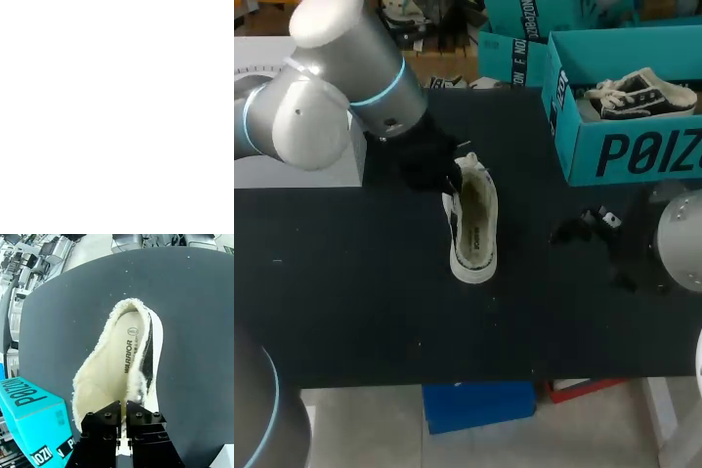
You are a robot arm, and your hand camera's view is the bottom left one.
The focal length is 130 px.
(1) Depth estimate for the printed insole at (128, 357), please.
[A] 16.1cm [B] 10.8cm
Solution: [A] 16.1cm
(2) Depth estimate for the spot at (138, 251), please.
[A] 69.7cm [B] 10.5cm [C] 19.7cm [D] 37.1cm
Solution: [C] 19.7cm
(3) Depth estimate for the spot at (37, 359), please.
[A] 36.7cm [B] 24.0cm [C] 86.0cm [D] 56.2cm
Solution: [A] 36.7cm
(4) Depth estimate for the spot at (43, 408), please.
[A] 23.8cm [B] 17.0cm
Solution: [A] 23.8cm
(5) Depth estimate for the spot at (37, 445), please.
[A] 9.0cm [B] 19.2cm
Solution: [B] 19.2cm
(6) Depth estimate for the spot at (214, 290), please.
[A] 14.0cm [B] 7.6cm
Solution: [A] 14.0cm
